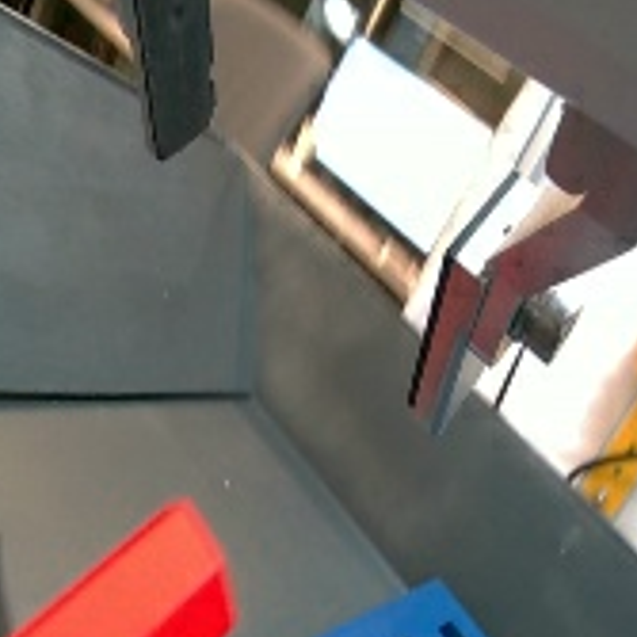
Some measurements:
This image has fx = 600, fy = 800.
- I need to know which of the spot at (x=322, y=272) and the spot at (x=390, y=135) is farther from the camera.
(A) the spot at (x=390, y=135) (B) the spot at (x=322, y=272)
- A
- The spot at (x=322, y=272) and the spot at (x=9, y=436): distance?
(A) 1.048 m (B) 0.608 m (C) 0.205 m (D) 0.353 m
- D
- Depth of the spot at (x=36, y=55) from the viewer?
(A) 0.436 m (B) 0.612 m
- A
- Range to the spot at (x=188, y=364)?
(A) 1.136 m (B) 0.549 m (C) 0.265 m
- B
